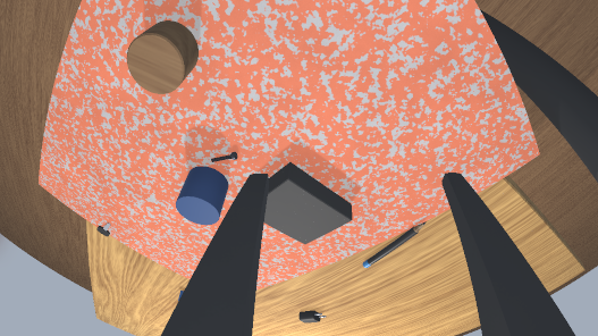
Tell me if the pen is further right than the fingers.

yes

How far must the arm move sideways so the gripper is aligned with the box at (303,206), in metres?

left: 0.027 metres

Along the tool's pointing axis, how far past the tip is the box at (303,206), in metres?

0.104 metres

